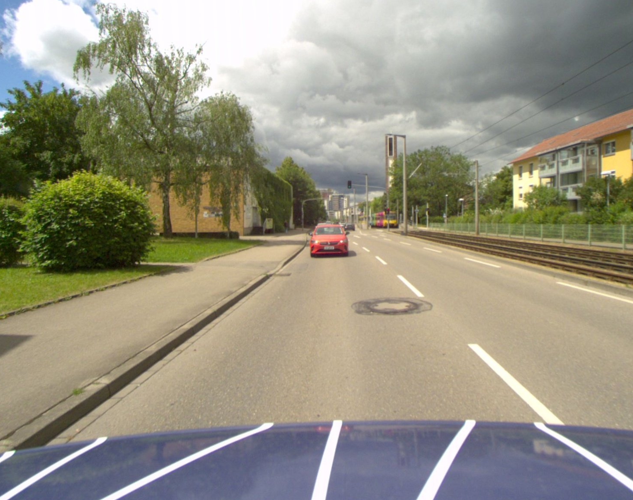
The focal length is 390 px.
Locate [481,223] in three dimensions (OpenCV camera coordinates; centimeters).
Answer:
(1563, -256, 3603)

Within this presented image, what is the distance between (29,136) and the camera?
28.5 metres

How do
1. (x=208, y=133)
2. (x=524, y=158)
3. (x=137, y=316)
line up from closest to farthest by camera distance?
(x=137, y=316) → (x=208, y=133) → (x=524, y=158)

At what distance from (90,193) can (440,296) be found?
9.19 meters

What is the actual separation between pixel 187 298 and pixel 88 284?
107 inches

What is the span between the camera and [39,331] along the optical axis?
20.0ft

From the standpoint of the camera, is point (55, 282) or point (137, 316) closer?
point (137, 316)

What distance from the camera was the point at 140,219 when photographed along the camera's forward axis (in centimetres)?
1130

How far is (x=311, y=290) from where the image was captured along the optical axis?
9.77 metres

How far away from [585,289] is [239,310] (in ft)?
23.6

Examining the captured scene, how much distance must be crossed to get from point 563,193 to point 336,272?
31.2 metres

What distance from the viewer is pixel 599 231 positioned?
869 inches

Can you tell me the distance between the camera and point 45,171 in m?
28.1

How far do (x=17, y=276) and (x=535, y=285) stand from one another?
42.9ft

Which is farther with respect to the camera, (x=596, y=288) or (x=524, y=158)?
(x=524, y=158)

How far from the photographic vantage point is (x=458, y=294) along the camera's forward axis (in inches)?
324

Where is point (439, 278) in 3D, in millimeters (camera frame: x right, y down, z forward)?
(3327, 737, 10414)

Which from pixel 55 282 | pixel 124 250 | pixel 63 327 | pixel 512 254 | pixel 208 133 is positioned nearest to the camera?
pixel 63 327

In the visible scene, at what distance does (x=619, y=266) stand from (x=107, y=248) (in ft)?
52.3

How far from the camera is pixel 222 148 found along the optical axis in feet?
82.7

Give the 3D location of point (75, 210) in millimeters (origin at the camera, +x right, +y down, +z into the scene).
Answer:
(-5976, -1018, 10143)

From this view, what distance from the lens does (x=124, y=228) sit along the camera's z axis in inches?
422

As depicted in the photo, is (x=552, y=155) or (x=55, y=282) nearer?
(x=55, y=282)
